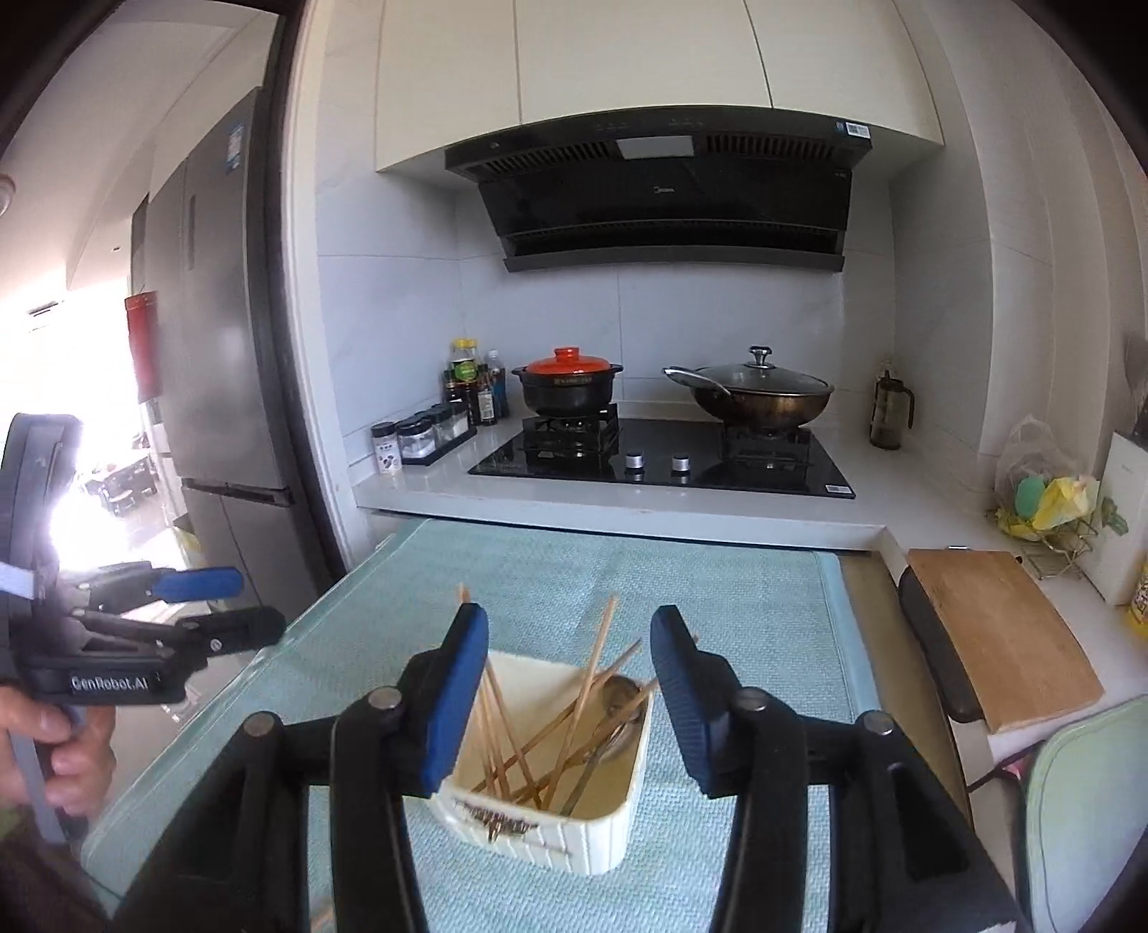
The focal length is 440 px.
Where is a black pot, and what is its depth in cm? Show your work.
Pixel: (580, 393)
Opposite edges: (523, 392), (612, 390)
Apparent size = √((612 − 523)² + (392 − 390)²) = 89 px
True size ≈ 19.7 cm
Distance from the camera = focal length × true size / apparent size = 440 × 19.7 / 89 = 97.4 cm
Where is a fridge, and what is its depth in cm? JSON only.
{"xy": [252, 458], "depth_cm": 89.5}
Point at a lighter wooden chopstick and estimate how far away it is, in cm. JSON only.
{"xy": [587, 675], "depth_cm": 30.6}
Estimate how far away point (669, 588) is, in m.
0.596
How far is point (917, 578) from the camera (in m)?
0.434
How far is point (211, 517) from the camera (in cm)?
112.5
